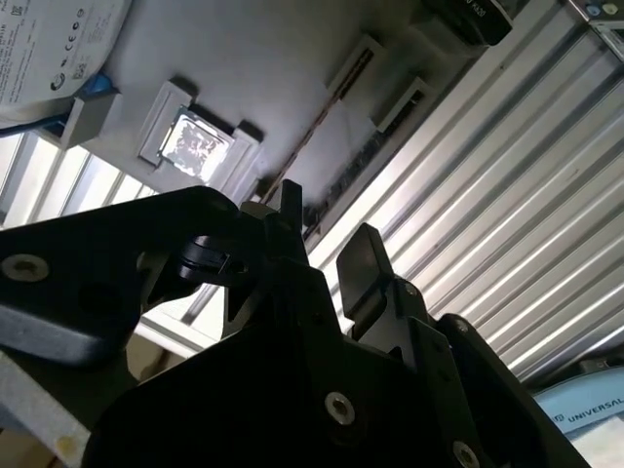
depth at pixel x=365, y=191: 27 cm
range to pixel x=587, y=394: 32 cm
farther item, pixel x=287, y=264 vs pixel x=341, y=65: pixel x=341, y=65
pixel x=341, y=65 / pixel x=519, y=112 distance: 12 cm
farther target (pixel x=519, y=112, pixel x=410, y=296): pixel x=519, y=112
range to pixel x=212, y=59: 22 cm
